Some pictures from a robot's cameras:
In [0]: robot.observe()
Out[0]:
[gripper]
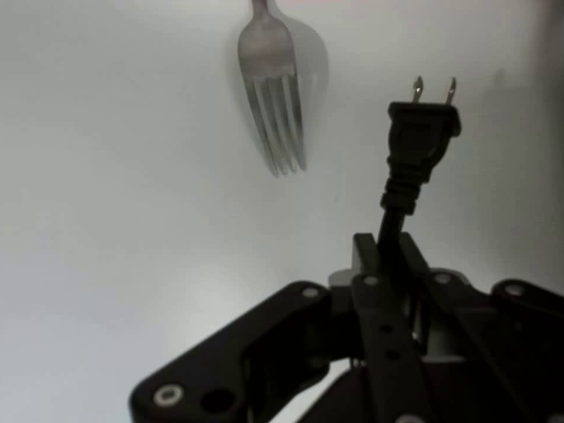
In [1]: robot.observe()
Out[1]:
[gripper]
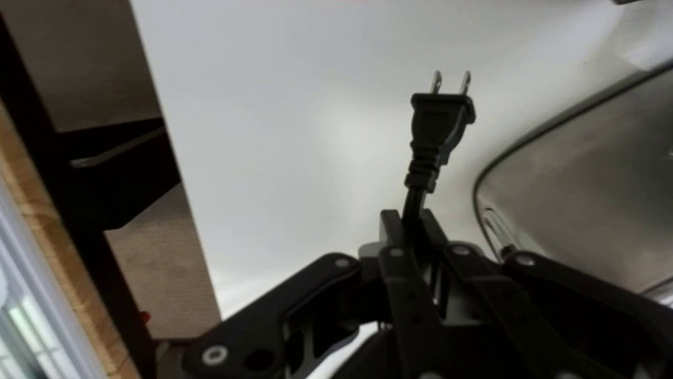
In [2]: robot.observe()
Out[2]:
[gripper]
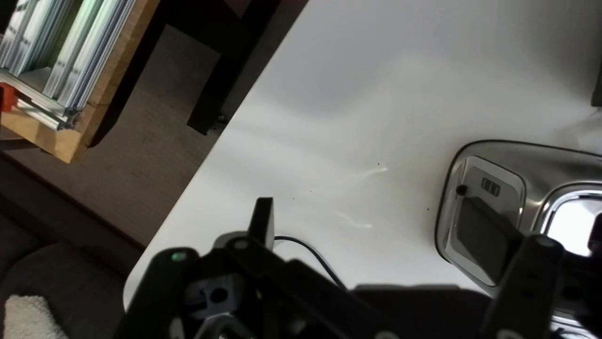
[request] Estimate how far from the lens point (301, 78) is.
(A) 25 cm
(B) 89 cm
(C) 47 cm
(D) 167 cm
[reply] (C)
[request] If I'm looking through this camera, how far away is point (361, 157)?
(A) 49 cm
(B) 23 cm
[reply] (A)
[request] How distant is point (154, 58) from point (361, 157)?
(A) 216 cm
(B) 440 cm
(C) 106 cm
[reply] (C)
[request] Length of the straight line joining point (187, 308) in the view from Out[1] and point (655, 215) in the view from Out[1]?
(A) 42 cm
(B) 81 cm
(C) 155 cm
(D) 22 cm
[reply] (C)
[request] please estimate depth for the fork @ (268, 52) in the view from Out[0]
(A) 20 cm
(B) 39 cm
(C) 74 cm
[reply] (A)
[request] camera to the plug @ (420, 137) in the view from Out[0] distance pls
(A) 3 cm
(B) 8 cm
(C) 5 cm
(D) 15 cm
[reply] (D)
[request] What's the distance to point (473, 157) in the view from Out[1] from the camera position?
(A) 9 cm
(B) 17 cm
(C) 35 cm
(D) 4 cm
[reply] (C)
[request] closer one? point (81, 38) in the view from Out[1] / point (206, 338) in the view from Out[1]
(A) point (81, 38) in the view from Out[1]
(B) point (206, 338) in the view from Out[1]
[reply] (B)
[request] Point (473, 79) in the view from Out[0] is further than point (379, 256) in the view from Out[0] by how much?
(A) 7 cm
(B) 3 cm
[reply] (A)
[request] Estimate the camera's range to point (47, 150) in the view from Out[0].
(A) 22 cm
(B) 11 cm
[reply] (A)
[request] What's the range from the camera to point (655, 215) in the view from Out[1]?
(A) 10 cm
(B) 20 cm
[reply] (B)
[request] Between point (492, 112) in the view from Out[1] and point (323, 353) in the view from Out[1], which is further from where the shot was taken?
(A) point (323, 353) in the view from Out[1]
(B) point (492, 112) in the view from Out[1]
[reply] (B)
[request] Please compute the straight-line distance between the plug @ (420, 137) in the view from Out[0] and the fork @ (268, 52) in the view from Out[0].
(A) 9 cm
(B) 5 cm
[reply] (A)
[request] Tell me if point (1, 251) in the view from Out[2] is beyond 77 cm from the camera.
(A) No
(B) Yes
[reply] (B)
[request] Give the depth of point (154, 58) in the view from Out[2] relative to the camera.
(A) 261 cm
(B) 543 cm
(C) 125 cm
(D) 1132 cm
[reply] (C)
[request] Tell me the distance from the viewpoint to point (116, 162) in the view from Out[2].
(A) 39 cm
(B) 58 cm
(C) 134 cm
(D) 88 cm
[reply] (C)
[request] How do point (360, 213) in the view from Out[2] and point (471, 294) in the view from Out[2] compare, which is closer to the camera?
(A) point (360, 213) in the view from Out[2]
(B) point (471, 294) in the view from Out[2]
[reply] (B)
